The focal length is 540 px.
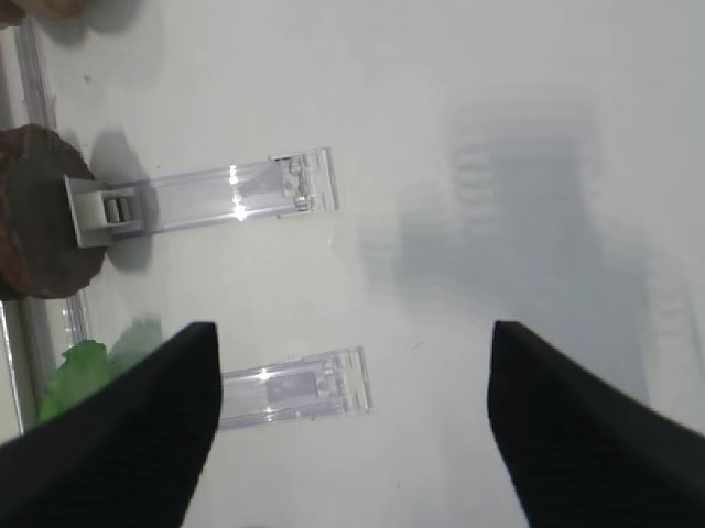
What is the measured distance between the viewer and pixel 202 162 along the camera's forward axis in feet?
1.074

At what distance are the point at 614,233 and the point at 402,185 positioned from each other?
0.127 metres

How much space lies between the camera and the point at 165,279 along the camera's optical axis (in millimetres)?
333

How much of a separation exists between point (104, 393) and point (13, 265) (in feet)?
0.646

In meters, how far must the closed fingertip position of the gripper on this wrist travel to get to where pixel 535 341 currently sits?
0.040

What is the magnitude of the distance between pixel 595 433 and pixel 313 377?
0.269 meters

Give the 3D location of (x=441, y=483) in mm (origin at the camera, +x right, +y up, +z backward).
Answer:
(52, -145, -331)

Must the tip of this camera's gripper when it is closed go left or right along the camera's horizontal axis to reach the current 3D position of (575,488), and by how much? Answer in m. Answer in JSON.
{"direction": "right", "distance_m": 0.033}

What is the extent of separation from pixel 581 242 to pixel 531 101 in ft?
0.288

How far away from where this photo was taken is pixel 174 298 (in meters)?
0.334

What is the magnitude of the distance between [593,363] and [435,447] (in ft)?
0.351

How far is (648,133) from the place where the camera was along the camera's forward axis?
12.34 inches

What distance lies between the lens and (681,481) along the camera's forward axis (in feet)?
0.198

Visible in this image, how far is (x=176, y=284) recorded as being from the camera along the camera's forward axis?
0.333m

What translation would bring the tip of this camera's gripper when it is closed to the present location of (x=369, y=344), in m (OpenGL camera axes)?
(0.009, -0.035, -0.207)

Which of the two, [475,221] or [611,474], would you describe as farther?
[475,221]

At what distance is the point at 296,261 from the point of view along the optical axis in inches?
12.93

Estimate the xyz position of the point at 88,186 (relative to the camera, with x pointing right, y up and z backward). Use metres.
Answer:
(-0.151, 0.034, -0.306)

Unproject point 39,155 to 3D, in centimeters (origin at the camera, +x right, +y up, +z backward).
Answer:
(-15.8, 4.6, -27.0)

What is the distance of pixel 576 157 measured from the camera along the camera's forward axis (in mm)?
316

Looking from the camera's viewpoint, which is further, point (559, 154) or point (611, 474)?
point (559, 154)

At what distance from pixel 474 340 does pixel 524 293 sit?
0.041 m

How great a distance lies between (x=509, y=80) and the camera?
1.035 feet

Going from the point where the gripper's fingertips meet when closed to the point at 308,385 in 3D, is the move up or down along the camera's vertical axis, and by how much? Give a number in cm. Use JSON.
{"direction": "down", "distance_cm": 6.1}

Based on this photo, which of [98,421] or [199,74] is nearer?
[98,421]
